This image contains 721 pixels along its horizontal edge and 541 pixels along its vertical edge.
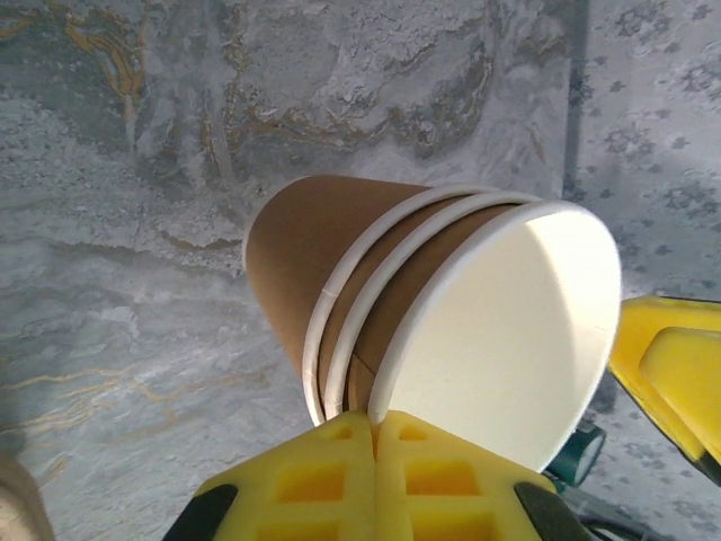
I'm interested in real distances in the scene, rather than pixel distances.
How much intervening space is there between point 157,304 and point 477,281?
14.7cm

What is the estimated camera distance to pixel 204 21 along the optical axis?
0.614 ft

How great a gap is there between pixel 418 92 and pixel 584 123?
0.314m

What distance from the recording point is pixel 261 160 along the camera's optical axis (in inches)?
8.67

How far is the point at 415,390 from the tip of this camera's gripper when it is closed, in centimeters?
4.0

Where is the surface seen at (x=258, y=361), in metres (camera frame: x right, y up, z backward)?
(-0.060, -0.050, -0.245)

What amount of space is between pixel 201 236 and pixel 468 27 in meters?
0.232

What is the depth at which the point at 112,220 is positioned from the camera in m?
0.180

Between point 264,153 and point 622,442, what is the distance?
62.4 cm

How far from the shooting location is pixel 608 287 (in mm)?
120

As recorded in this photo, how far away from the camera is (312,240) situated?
11.4 cm

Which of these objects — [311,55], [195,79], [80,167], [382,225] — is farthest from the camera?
[311,55]

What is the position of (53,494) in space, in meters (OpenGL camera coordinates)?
(-0.134, -0.096, -0.188)

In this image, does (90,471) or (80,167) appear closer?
(80,167)

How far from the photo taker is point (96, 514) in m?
0.202

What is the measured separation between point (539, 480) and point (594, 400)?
2.092ft

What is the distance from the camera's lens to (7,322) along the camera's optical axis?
16.4 centimetres

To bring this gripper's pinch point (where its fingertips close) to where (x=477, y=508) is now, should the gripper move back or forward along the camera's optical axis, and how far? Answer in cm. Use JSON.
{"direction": "back", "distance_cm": 3.6}

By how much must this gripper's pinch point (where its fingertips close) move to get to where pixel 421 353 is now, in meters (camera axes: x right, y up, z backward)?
(0.015, 0.011, -0.038)

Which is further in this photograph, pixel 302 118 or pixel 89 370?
pixel 302 118

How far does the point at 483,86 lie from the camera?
1.077ft

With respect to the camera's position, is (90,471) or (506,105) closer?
(90,471)

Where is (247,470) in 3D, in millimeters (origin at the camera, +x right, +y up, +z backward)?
(-18, -30, -67)

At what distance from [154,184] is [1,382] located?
0.314ft

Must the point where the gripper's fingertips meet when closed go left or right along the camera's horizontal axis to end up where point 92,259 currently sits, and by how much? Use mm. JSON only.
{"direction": "left", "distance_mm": 113}

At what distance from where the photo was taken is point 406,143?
28.6 cm

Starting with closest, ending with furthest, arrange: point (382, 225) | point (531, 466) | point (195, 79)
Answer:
point (382, 225) → point (531, 466) → point (195, 79)
